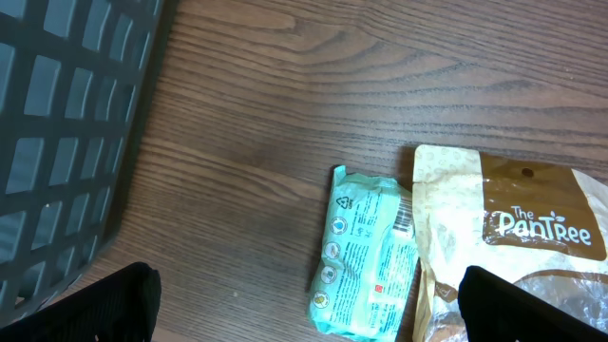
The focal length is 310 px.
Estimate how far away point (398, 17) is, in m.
0.237
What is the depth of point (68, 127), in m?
0.157
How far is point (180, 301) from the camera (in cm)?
26.8
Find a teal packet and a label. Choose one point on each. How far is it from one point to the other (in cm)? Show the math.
Teal packet: at (364, 276), depth ≈ 22.6 cm
Label: at (539, 214), depth ≈ 19.6 cm
Difference in the image plane ≈ 11.8 cm
Depth difference = 22.6 - 19.6 = 3.0 cm
Distance = √(difference in the image plane² + depth difference²) = √(11.8² + 3.0²) = 12.2 cm
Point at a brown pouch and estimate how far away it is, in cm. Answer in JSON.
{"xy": [511, 214], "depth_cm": 19.7}
